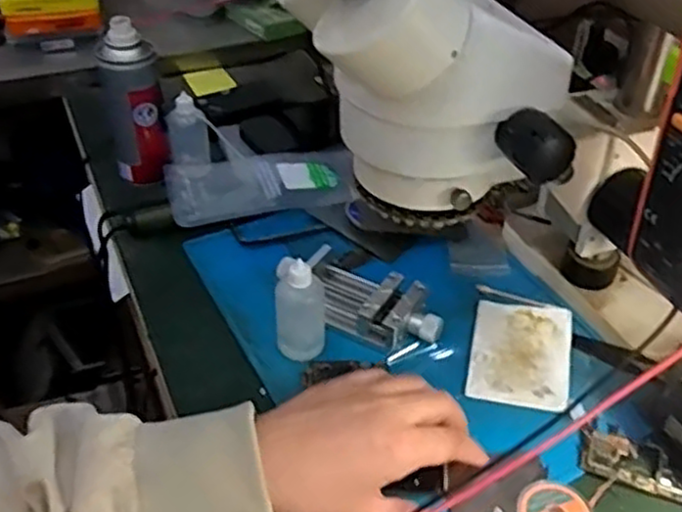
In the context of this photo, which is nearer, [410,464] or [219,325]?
[410,464]

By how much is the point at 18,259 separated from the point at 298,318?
2.085ft

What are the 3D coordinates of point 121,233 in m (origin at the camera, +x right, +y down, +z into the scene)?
(-0.192, -0.020, 0.651)

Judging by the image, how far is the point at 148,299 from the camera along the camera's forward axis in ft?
1.964

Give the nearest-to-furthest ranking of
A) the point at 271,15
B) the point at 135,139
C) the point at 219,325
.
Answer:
the point at 219,325
the point at 135,139
the point at 271,15

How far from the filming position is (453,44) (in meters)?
0.343

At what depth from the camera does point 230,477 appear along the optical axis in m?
0.380

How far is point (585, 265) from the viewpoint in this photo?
22.66 inches

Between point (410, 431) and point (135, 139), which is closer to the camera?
point (410, 431)

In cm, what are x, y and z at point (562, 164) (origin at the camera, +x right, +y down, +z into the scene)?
(11.8, -4.8, 37.8)

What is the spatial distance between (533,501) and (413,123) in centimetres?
23.9

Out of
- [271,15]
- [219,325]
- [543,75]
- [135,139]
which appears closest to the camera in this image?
[543,75]

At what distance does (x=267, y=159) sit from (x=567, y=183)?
317 mm

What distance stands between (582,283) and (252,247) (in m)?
0.286

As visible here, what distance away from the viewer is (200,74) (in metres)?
0.913

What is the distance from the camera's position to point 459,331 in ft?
1.836

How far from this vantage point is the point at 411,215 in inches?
17.24

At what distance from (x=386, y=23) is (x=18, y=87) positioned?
677 mm

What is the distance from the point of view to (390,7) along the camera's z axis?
324 millimetres

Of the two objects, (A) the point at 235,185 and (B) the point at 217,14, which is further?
(B) the point at 217,14

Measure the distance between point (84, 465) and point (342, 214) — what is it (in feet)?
1.158

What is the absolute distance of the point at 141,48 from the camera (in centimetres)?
64.7

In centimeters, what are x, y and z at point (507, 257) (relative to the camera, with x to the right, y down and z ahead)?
(14.6, 0.2, 62.6)
